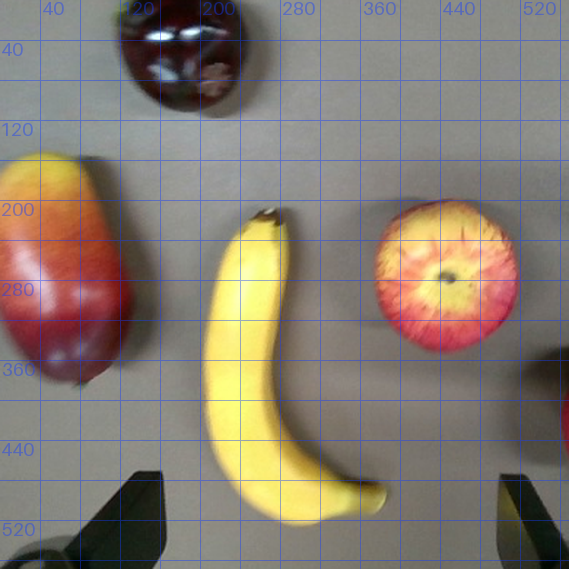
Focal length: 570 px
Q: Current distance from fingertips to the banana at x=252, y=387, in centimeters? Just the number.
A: 15.1
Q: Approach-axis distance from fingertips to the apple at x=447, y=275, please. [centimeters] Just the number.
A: 10.2
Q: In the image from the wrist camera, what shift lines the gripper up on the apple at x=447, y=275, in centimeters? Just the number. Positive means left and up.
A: (-4.7, 6.1)
